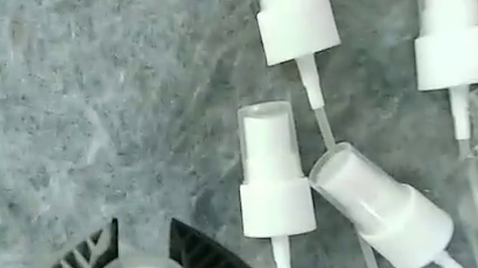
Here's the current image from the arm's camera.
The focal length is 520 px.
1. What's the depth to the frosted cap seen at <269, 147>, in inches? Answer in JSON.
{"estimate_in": 6.2}
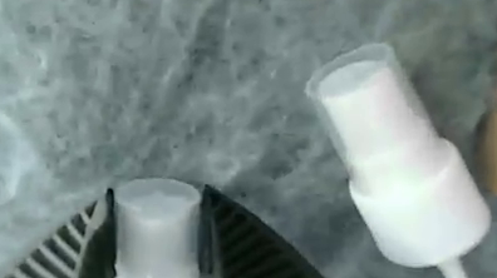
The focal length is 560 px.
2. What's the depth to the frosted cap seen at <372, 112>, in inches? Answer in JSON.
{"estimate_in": 4.2}
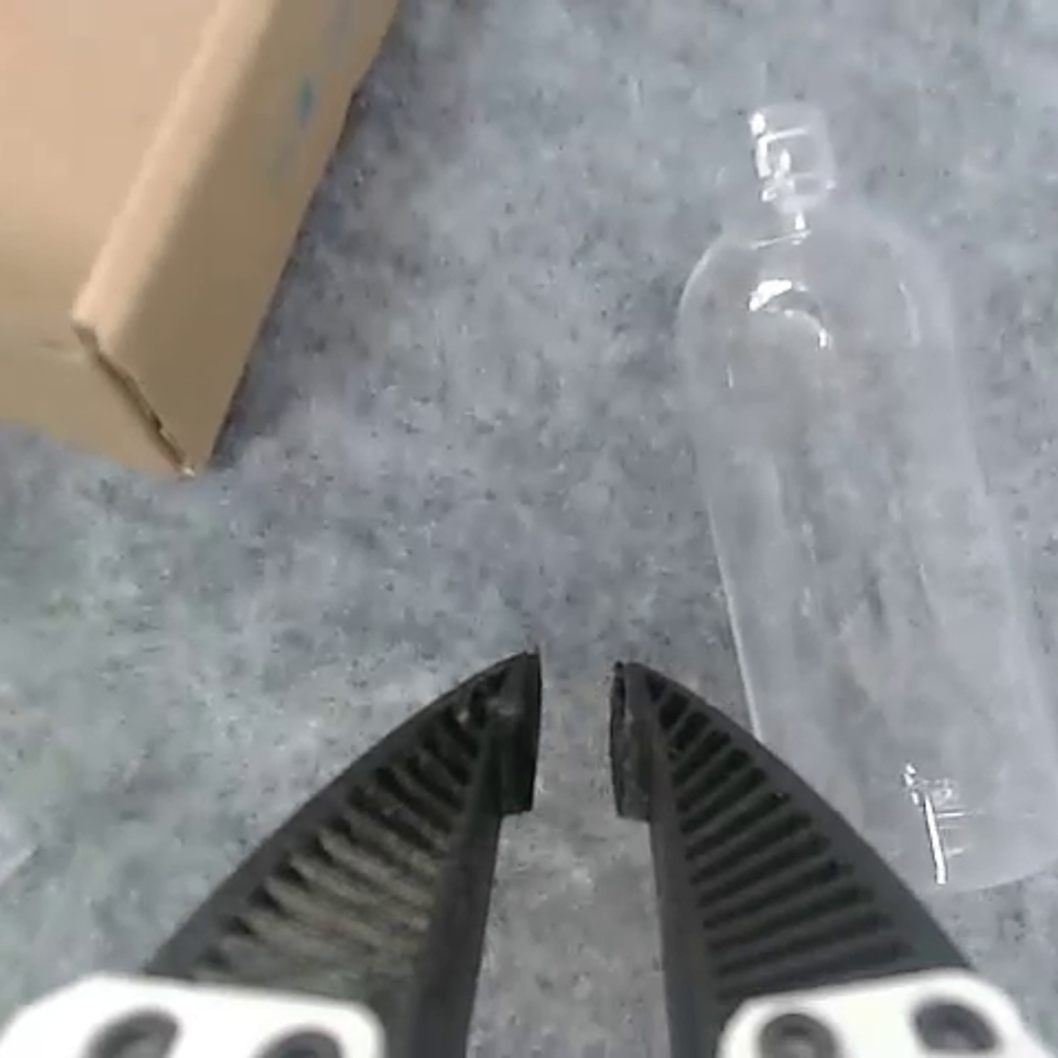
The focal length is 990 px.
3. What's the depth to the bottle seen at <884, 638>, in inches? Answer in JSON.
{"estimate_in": 6.7}
